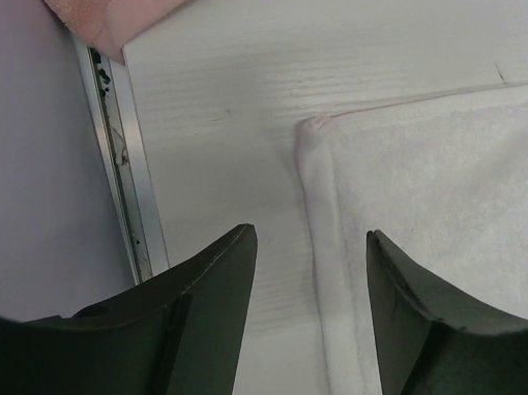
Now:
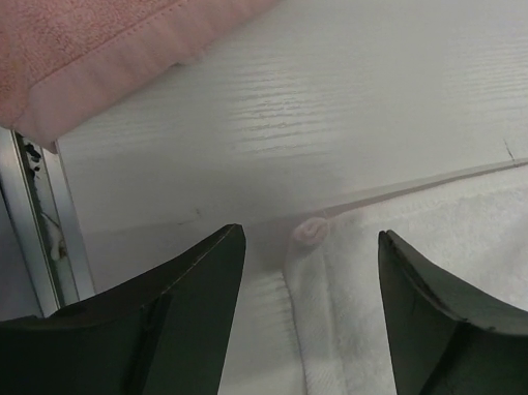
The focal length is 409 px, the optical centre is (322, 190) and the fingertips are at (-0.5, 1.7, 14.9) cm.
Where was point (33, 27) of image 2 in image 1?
out of view
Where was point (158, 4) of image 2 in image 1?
out of view
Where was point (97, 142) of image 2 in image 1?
[154, 50]
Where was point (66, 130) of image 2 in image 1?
[131, 38]
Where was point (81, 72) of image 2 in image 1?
out of view
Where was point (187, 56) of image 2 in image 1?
out of view
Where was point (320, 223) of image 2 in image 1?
[326, 119]
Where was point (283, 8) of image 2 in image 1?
out of view
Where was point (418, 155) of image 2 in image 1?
[414, 71]
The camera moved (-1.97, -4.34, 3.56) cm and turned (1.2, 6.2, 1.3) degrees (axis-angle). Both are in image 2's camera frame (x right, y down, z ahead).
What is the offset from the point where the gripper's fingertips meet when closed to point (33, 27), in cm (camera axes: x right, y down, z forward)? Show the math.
In image 1: out of view, so can't triangulate
Depth by eye ≈ 13.0 cm
Right of the camera ≈ -9.4 cm
Down from the camera ≈ -5.3 cm
Offset = (right, down, depth) − fingertips = (-9.4, -5.3, 13.0) − (-0.5, 1.7, 14.9) = (-8.9, -7.0, -1.9) cm
Between the fingers? no
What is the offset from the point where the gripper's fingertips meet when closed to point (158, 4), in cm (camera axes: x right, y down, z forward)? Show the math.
In image 1: out of view, so can't triangulate
Depth by eye ≈ 13.0 cm
Right of the camera = (x − centre x) × depth / focal length = (158 − 322) × 13.0 / 409 = -5.2 cm
Down from the camera = (y − centre y) × depth / focal length = (4 − 190) × 13.0 / 409 = -5.9 cm
Offset = (right, down, depth) − fingertips = (-5.2, -5.9, 13.0) − (-0.5, 1.7, 14.9) = (-4.7, -7.6, -1.9) cm
Between the fingers? no
